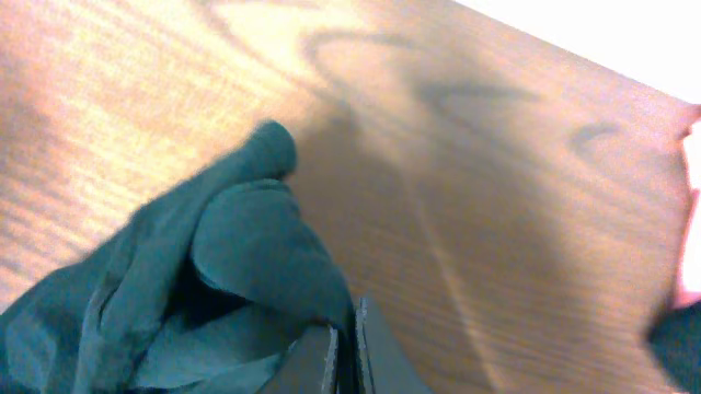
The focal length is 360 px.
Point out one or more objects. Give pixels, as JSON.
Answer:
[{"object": "teal cloth", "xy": [208, 273]}]

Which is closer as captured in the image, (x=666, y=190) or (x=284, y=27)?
(x=284, y=27)

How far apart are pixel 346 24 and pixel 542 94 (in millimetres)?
180

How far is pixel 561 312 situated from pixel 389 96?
0.695ft

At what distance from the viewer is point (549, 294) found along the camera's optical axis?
0.27 metres

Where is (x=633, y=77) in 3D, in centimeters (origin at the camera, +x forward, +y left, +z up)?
(32.7, -26.6, 11.0)

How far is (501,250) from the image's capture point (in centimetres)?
27.1

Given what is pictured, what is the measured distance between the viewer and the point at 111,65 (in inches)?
9.91

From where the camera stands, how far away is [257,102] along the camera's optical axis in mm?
264

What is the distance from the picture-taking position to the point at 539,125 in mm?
301

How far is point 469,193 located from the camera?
0.907 feet

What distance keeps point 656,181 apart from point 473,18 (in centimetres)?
21.5

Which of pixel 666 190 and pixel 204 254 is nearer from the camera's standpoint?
pixel 204 254

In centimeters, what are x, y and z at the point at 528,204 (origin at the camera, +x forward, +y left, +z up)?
(28.3, -14.5, -0.7)

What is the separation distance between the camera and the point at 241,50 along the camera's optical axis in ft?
0.89

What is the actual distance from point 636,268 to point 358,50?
287 millimetres

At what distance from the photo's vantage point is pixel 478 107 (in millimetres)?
294

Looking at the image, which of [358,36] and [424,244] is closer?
[424,244]
